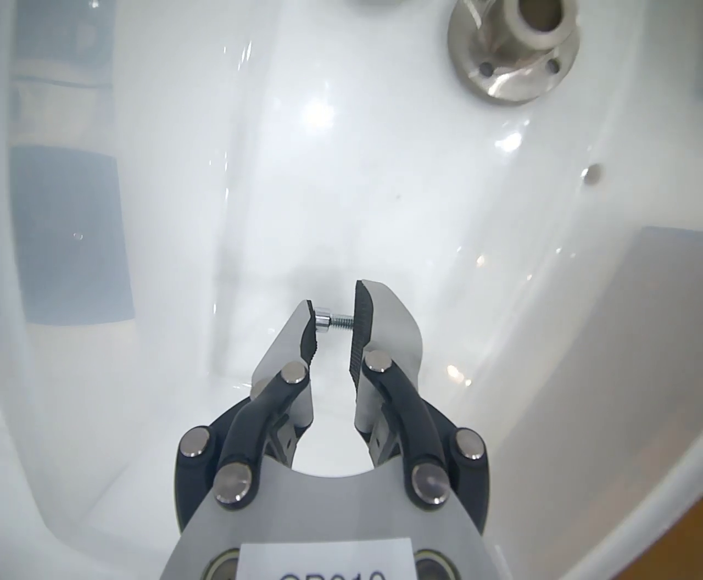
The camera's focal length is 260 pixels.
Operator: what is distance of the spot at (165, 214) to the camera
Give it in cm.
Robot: 14.5 centimetres.
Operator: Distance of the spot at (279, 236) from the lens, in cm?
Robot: 14.8 centimetres.
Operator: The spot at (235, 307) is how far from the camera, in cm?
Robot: 16.2 centimetres.
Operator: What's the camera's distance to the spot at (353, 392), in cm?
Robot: 17.9 centimetres.
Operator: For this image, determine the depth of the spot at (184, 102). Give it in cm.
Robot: 12.7 centimetres.
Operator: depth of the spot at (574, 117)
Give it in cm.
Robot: 12.2 centimetres.
